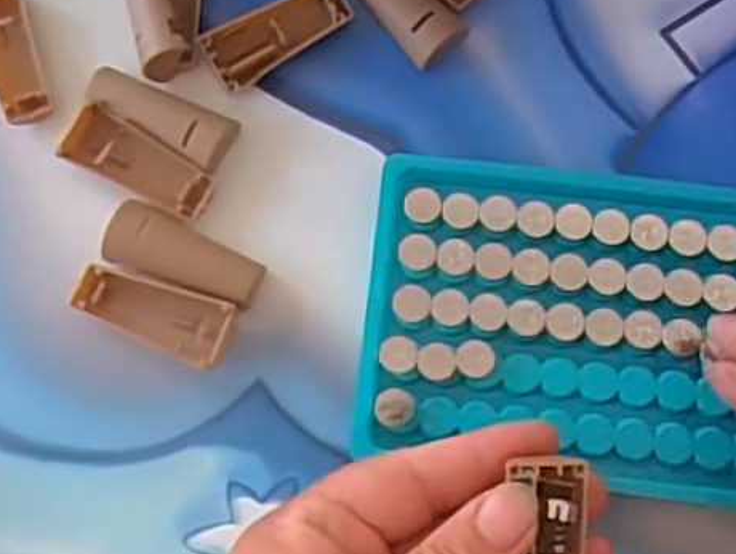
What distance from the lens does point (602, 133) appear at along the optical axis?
307 millimetres

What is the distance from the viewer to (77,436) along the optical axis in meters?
0.296

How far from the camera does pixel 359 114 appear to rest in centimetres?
31.1

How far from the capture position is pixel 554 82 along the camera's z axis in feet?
1.026

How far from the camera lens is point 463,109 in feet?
1.020

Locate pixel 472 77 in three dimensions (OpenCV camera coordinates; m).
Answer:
(0.035, -0.067, 0.314)

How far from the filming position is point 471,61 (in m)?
0.315

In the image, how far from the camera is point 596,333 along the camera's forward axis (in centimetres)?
28.1

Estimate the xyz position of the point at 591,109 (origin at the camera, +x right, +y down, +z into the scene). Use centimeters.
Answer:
(7.4, -5.5, 31.0)

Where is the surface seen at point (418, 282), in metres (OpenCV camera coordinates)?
(0.015, 0.002, 0.286)

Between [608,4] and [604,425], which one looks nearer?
[604,425]

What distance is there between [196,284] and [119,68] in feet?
0.265

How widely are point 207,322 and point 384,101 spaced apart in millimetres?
92

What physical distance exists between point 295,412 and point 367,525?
0.059 m

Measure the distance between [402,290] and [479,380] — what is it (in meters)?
0.035

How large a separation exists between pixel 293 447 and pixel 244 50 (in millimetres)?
129

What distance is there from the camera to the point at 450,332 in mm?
284

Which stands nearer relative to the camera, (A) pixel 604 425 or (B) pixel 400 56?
(A) pixel 604 425

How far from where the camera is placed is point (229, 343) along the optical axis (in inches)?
11.67

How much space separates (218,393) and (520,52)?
150mm

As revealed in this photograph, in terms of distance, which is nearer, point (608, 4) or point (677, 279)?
point (677, 279)
